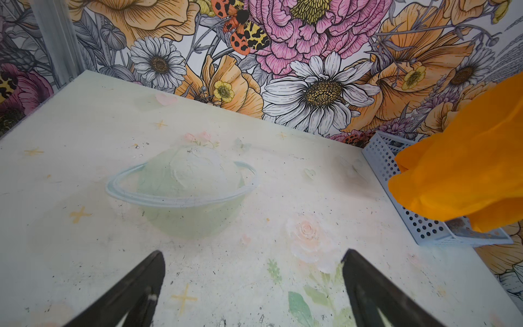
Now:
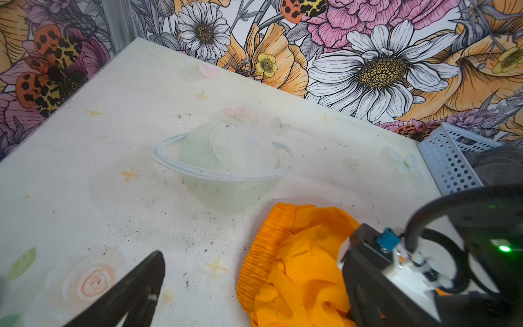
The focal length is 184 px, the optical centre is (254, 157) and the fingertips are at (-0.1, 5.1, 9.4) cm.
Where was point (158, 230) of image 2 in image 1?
[116, 271]
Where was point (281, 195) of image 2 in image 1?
[247, 212]
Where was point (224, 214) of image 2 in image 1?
[190, 240]
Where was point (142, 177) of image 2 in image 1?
[95, 215]
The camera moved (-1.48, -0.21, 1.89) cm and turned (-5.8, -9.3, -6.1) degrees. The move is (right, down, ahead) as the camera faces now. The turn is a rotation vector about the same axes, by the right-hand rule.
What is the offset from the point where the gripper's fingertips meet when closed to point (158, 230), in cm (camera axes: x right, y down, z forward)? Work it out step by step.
In image 1: (116, 271)
Lens distortion: small
Corrected for the turn = (116, 271) rotated by (5.8, 9.3, 6.1) degrees = (155, 226)
Parallax in y = 226 − 230 = -4 px, too small to triangulate
Depth by eye ≈ 25.9 cm
Right of the camera ≈ -13.5 cm
Down from the camera ≈ 9.6 cm
From the fingertips = (right, down, depth) − fingertips = (-13.5, 9.6, 25.9) − (-0.1, 5.1, 9.4) = (-13.4, 4.5, 16.5) cm
Between the fingers? no
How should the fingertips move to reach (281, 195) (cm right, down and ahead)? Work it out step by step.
In image 1: (247, 212)
Lens distortion: small
Corrected for the turn = (247, 212) rotated by (5.8, 9.3, 6.1) degrees = (272, 193)
Parallax in x = 272 − 281 = -9 px, too small to triangulate
Depth by eye ≈ 34.4 cm
Right of the camera ≈ 5.0 cm
Down from the camera ≈ 6.7 cm
From the fingertips = (right, down, depth) − fingertips = (5.0, 6.7, 34.4) − (-0.1, 5.1, 9.4) = (5.1, 1.6, 25.0) cm
Between the fingers? no
